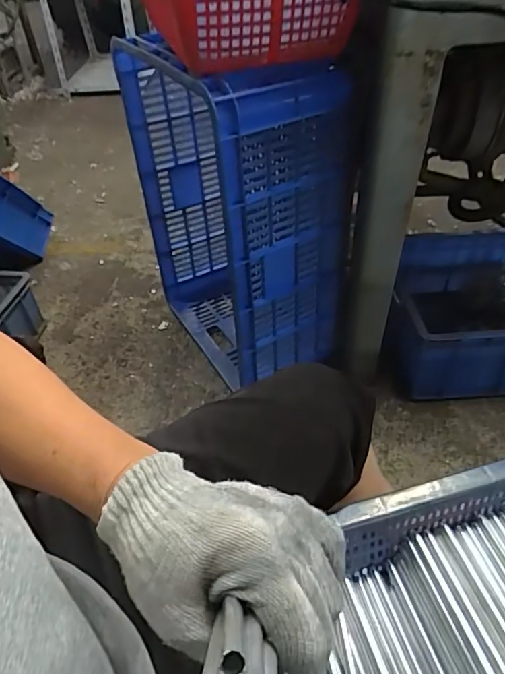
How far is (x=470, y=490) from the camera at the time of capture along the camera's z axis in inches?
17.69

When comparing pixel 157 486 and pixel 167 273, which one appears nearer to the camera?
pixel 157 486

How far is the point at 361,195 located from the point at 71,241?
3.790 ft

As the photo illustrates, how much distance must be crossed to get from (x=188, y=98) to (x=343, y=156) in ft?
1.255

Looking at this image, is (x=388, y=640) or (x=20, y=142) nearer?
(x=388, y=640)

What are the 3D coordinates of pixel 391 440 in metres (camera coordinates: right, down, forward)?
(0.266, 0.198, 0.947)

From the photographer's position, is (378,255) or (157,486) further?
(378,255)

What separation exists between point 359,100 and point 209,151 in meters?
0.443

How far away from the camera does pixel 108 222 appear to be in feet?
5.561

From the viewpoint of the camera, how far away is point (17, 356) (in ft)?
1.013

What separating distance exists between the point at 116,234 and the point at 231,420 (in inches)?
53.23

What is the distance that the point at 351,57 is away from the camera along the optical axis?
2.207 feet

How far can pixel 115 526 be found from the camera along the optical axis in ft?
0.799

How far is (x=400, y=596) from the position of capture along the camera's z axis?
447 mm

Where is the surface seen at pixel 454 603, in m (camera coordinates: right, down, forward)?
(0.173, 0.229, 0.425)

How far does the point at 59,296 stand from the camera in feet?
4.450

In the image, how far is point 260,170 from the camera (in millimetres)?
719

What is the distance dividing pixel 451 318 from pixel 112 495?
1.107 m

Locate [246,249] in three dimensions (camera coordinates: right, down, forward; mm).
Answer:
(-9, -137, 773)

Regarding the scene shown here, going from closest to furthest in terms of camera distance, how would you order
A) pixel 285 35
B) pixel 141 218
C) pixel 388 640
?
pixel 388 640 → pixel 285 35 → pixel 141 218

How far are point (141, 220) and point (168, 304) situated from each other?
525 millimetres

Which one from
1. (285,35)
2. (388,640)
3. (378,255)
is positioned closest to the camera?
(388,640)

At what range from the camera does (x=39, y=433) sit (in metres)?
0.270
